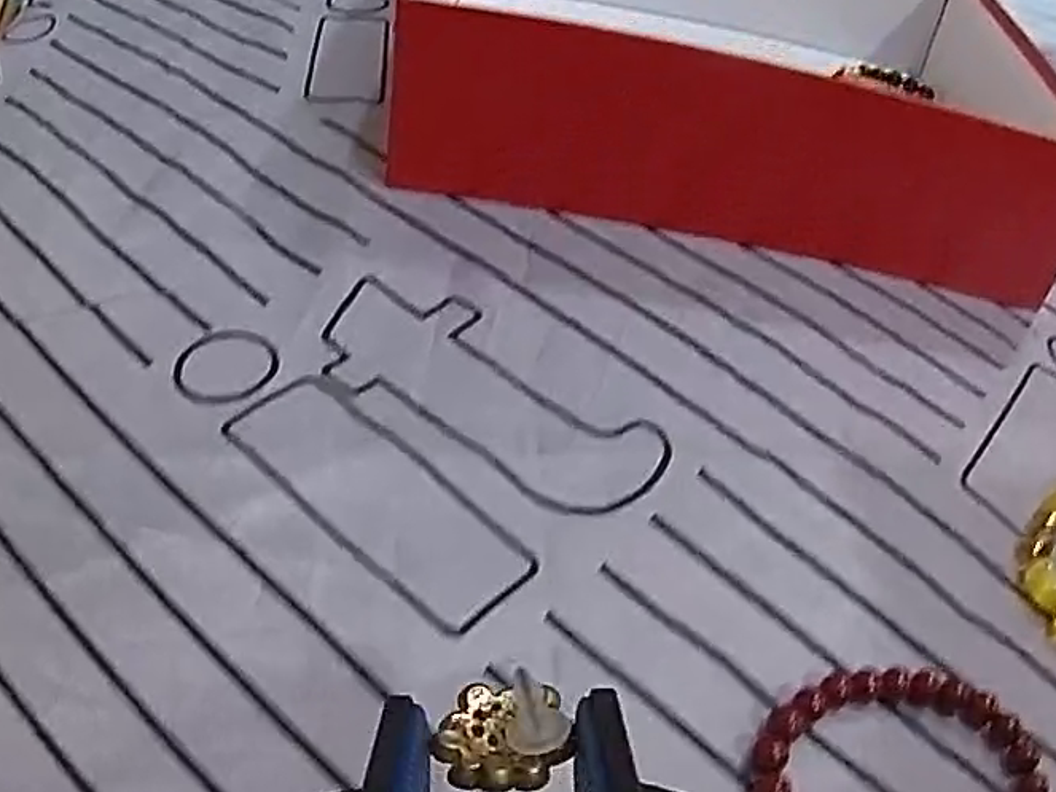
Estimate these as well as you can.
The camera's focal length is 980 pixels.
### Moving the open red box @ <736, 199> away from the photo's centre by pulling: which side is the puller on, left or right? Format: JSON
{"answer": "right"}

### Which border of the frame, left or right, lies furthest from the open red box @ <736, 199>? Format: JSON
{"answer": "left"}

